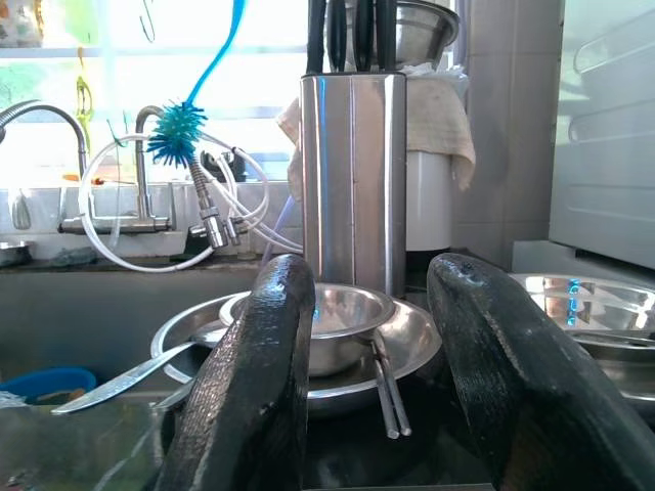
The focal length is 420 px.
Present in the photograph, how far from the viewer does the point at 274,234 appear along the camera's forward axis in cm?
63.1

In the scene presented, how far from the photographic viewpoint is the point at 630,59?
44.3 centimetres

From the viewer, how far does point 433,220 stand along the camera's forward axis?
58.7cm

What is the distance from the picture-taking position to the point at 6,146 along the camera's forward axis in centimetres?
70.1

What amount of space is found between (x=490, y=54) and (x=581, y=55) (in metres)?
0.201

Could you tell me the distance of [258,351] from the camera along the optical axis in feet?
0.202

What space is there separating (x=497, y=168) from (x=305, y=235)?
1.514ft

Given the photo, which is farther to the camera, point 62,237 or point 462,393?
point 62,237

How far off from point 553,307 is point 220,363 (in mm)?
329

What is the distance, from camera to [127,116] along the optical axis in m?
0.703

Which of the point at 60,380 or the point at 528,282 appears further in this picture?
the point at 60,380

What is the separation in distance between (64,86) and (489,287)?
0.837 meters

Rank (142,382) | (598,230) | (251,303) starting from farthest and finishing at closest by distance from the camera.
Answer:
(598,230) > (142,382) > (251,303)

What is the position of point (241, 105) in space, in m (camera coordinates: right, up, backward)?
(-0.151, 0.238, -0.721)

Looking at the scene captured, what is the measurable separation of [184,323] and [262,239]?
0.349m

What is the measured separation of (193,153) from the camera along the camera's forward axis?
519 millimetres

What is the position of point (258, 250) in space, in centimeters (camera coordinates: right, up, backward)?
(-11.2, -1.7, -67.3)

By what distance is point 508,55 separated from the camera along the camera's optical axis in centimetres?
69.9

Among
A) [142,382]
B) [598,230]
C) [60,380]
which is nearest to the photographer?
[142,382]

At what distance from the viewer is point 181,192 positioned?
2.267 feet

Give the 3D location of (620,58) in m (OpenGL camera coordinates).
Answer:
(0.334, 0.205, -0.458)

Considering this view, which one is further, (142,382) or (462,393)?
(142,382)

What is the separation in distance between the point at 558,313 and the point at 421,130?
332 mm
